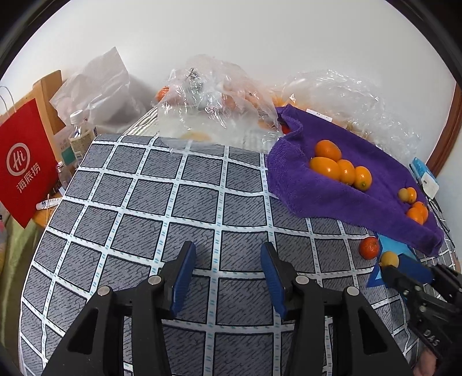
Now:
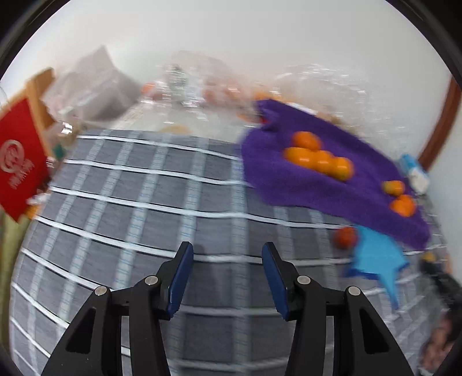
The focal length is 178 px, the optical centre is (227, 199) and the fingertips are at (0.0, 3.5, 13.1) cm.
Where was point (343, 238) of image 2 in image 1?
[365, 248]
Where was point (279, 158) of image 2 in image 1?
[305, 169]
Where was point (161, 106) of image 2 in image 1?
[178, 111]
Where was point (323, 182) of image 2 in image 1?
[346, 192]
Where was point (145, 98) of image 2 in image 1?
[161, 102]
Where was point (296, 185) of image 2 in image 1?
[322, 196]
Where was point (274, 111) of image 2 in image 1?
[296, 119]
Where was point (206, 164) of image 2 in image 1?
[230, 173]
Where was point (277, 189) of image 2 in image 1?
[303, 201]
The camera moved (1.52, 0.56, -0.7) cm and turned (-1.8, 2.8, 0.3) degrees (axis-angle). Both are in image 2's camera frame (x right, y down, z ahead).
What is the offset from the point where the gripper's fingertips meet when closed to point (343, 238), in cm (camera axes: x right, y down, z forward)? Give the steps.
In image 1: (365, 248)
Lens distortion: too large to triangulate
Depth ≈ 14.3 cm
Right of the camera ≈ 11.2 cm
Down from the camera ≈ 3.8 cm
From the fingertips = (right, down, depth) - fingertips = (11.2, 3.8, 14.3) - (0.0, 3.5, 13.1) = (11.2, 0.3, 1.2) cm
Between the fingers? no
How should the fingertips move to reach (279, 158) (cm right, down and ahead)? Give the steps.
In image 1: (305, 169)
Lens distortion: too large to triangulate
Depth ≈ 15.6 cm
Right of the camera ≈ 4.8 cm
Down from the camera ≈ -3.7 cm
From the fingertips = (right, down, depth) - fingertips = (4.8, -3.7, 15.6) - (0.0, 3.5, 13.1) = (4.8, -7.2, 2.5) cm
Between the fingers? no
